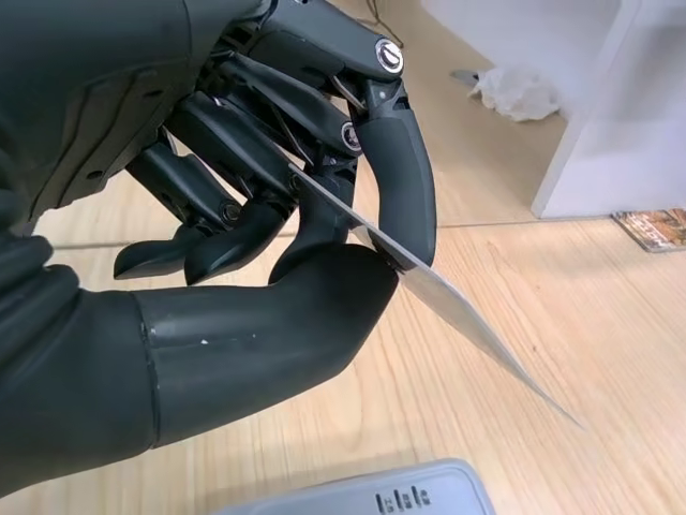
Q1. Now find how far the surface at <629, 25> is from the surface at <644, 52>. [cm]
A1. about 2.8 centimeters

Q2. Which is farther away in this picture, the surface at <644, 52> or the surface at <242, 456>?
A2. the surface at <644, 52>

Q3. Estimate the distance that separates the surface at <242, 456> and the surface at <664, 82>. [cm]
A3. about 40.3 centimeters

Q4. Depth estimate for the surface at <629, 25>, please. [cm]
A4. about 31.7 centimeters

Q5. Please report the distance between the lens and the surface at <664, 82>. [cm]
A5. about 35.2 centimeters

